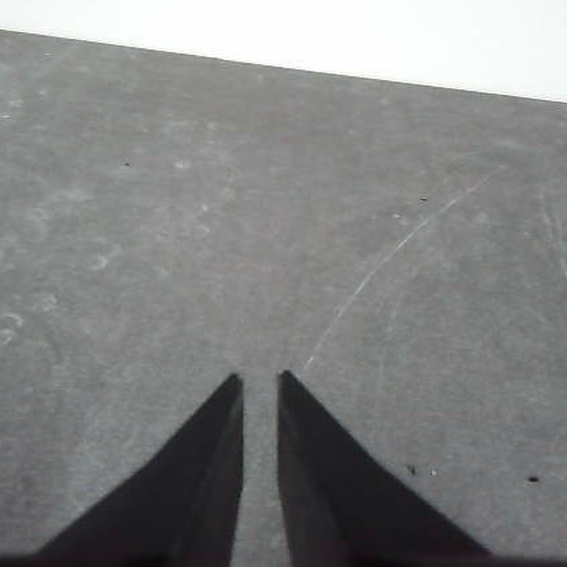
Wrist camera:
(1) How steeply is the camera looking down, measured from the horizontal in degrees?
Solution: 37
